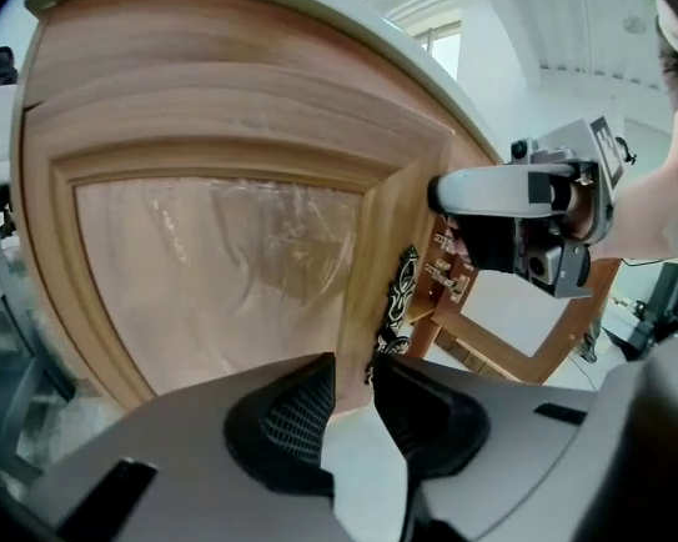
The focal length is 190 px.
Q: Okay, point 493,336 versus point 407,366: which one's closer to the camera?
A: point 407,366
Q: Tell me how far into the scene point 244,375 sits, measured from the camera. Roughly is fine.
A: about 3 in
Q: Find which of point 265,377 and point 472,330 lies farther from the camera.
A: point 472,330
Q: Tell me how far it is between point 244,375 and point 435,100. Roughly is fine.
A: about 11 in
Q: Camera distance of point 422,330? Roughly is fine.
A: about 18 in
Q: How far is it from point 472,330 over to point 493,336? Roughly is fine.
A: about 2 in
